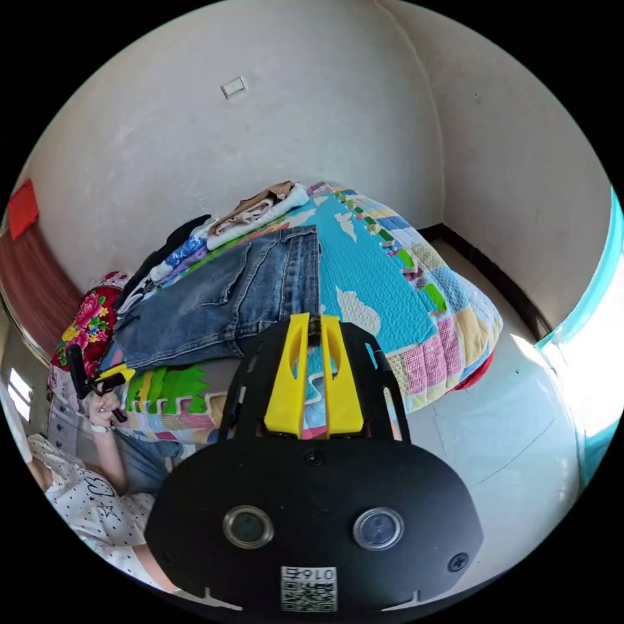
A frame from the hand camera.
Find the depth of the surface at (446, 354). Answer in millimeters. Around 227 mm.
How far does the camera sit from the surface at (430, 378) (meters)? Around 0.230 m.
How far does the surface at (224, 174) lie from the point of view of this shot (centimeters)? Around 85.8 cm.
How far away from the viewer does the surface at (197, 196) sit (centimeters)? Around 91.5 cm.
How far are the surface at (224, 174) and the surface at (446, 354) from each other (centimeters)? Around 134.8 cm.
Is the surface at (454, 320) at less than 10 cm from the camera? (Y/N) N.
